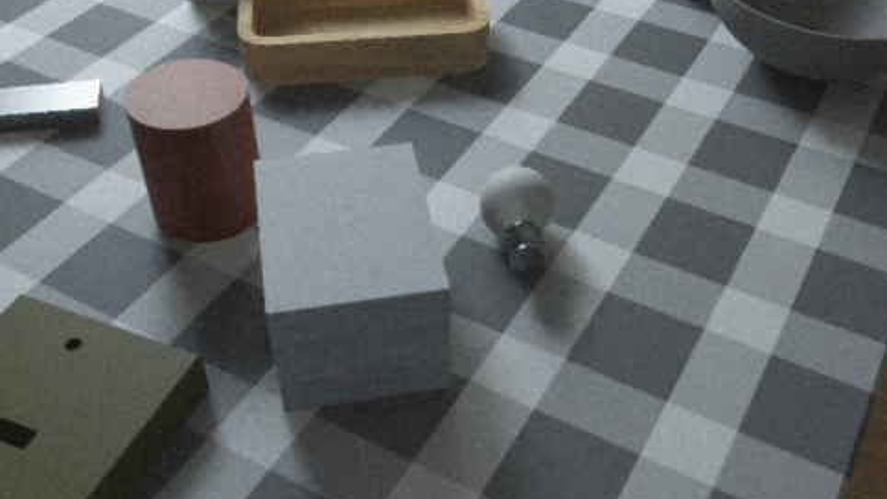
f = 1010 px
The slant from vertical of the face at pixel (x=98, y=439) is 90°.
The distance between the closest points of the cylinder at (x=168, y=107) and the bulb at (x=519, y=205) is 3.0 inches.
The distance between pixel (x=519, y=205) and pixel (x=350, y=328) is 3.2 inches.
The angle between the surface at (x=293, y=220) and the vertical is 90°.
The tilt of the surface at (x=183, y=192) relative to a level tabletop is 90°.
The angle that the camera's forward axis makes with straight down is 46°.
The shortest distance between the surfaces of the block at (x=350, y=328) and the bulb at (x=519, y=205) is 0.9 inches.
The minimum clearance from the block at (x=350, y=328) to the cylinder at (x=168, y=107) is 0.7 inches.
